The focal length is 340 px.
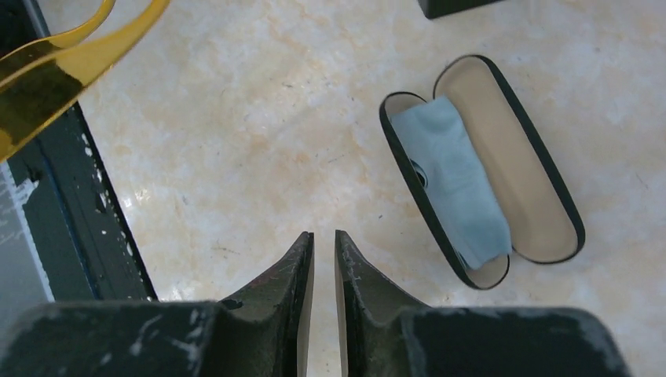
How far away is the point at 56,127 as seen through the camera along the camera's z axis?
399mm

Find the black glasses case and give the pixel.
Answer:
(510,156)

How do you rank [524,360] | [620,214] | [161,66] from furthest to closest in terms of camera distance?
[161,66]
[620,214]
[524,360]

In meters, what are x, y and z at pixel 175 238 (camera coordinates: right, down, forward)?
(-0.165, 0.050, 0.353)

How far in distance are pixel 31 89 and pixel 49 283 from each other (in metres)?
0.30

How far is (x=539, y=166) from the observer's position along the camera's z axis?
0.23m

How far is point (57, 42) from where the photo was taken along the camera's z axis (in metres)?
0.19

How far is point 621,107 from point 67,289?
55.9 cm

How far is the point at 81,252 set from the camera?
0.38 m

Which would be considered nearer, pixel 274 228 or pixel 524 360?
pixel 524 360

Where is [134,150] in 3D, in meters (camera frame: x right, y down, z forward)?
(-0.219, -0.045, 0.371)

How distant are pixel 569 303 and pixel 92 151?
1.619 feet

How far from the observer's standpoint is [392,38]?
0.30m

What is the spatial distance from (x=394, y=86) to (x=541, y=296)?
0.21 metres

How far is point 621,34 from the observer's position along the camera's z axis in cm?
25.6

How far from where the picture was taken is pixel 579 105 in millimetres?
261

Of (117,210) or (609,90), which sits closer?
(609,90)

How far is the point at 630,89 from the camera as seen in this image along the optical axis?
0.830 ft

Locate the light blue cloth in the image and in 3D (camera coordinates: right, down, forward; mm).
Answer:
(455,180), at (97, -8, 269)
